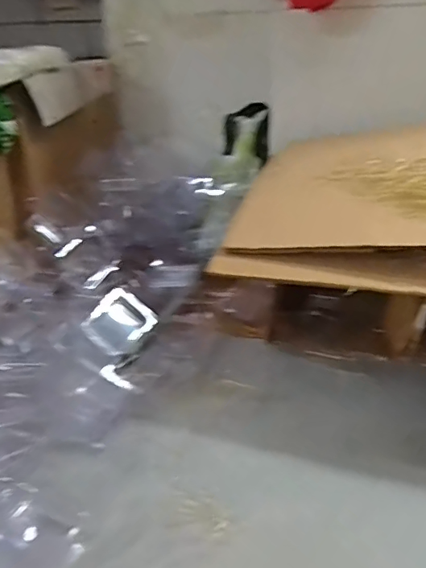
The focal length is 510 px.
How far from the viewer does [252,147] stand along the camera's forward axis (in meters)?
0.968

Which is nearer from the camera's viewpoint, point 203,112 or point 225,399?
point 225,399

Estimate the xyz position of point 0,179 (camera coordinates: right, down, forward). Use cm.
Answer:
(-33.2, -16.5, 78.9)

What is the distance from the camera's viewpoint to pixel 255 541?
0.482 m

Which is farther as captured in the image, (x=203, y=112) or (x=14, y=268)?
(x=203, y=112)

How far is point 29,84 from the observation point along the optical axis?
2.584ft

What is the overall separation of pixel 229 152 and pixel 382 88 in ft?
0.993

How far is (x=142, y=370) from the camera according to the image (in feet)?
2.303

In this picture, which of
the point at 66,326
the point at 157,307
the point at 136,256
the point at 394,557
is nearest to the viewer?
the point at 394,557

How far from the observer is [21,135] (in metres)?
0.792

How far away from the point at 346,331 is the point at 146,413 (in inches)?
12.62

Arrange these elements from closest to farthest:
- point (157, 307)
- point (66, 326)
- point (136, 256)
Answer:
point (66, 326) < point (157, 307) < point (136, 256)

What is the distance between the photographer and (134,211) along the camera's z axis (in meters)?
0.913

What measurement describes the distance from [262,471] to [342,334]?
280 mm

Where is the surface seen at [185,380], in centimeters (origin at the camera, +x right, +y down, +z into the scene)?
(-3.7, 12.9, 69.7)

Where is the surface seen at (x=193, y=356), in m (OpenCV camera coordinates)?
(-0.028, 0.102, 0.739)

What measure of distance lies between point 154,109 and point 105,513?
0.801m

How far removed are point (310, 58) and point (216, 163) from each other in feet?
0.817

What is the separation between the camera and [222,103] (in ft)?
3.537

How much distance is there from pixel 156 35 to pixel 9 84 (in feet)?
1.172

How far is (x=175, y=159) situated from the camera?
3.641 feet

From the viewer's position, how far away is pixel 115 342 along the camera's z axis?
737 millimetres

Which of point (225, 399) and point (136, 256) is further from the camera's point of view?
point (136, 256)
